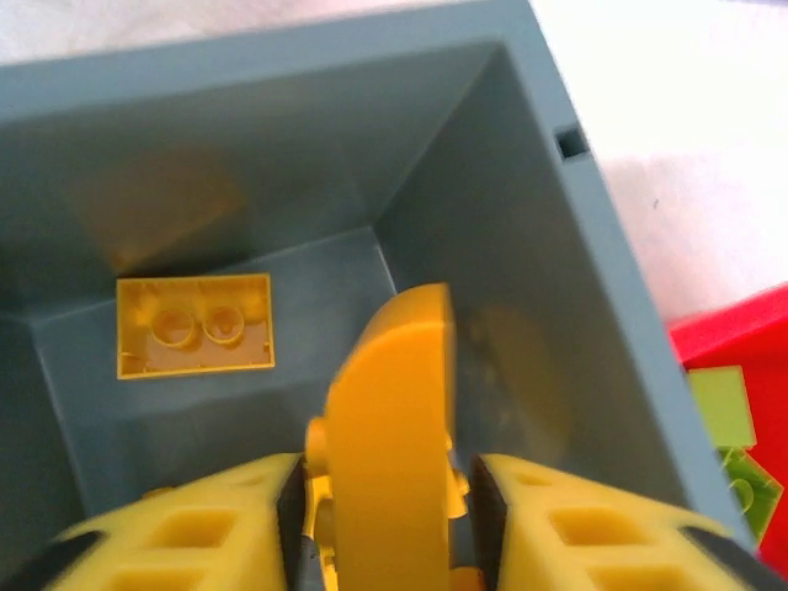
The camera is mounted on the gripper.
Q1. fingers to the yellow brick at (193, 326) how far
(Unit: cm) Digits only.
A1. 9.1

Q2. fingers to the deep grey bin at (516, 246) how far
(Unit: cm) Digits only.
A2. 6.0

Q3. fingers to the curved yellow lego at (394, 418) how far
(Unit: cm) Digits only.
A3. 2.2

